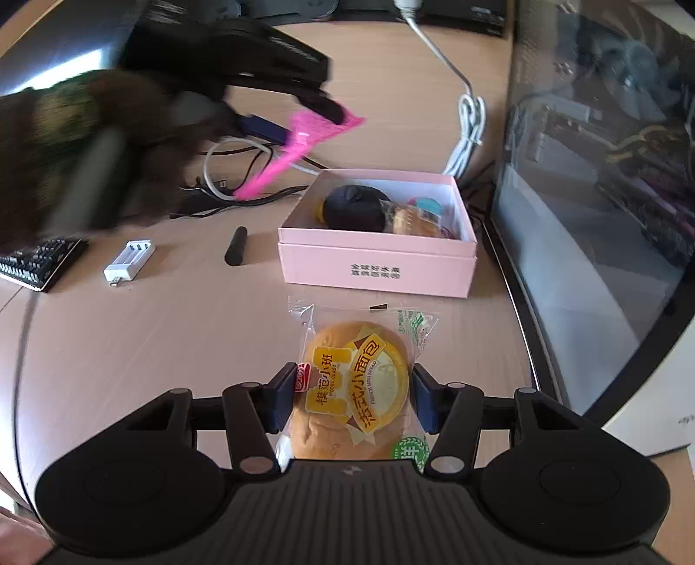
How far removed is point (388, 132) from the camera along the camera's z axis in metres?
0.442

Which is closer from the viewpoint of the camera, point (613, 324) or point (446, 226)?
point (613, 324)

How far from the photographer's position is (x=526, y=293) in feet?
0.937

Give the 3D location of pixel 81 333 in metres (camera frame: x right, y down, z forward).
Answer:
(-0.315, 0.042, 0.273)

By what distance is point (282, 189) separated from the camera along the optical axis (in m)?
0.527

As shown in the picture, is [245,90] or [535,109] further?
[245,90]

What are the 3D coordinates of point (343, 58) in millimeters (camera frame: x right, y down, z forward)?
(-16, -345, 376)

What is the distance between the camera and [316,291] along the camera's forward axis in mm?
336

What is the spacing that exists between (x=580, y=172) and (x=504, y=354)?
0.570 feet

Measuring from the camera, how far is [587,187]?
0.603ft

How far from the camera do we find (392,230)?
35.2 cm

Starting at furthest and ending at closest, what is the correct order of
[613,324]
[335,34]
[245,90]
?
[245,90] → [335,34] → [613,324]

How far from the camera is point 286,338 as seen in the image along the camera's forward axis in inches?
11.23

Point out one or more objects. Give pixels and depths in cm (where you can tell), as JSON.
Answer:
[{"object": "light wooden desk", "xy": [152, 330], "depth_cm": 28.5}, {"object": "open pink box", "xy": [378, 260], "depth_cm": 31.2}, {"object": "keyboard", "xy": [39, 260]}, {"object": "wrapped bread bun", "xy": [354, 386], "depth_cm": 11.3}, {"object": "dark monitor", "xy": [608, 195], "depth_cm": 15.8}]

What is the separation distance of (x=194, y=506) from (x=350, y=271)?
0.953 feet

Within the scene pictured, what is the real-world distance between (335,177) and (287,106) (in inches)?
5.72

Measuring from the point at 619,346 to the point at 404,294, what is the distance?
0.737 feet

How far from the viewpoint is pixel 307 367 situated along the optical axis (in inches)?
4.64
